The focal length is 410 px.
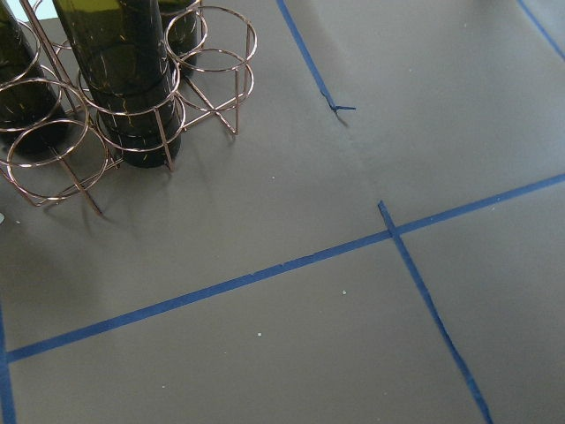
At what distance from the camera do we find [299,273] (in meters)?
0.43

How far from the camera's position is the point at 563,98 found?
23.02 inches

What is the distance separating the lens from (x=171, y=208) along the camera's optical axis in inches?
17.16

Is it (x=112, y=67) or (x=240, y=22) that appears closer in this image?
(x=112, y=67)

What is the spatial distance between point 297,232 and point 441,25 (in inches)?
16.19

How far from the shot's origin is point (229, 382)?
37.5 cm

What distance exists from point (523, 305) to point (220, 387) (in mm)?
332

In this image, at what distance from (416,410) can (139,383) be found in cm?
25.6

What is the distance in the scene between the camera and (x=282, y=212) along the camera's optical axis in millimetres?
451

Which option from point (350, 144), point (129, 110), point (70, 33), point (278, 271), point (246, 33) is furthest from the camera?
point (246, 33)

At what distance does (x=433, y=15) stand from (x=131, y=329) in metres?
0.60

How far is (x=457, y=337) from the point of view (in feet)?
1.38

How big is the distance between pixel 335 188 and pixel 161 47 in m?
0.24

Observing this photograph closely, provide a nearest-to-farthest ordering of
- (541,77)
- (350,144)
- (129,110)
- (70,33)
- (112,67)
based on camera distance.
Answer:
(70,33) < (112,67) < (129,110) < (350,144) < (541,77)

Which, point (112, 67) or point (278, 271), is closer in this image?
point (112, 67)

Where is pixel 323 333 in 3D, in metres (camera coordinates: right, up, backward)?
(0.040, -0.117, -0.404)

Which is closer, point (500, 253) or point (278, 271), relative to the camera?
point (278, 271)

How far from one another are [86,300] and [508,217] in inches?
18.57

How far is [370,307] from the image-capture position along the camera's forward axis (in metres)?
0.42

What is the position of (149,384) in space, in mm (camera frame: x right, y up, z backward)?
(-119, -152, -366)

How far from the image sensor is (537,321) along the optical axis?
43.9cm

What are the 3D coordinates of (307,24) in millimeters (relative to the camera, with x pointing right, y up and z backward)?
(35, 266, -575)

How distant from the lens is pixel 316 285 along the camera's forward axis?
0.42 meters
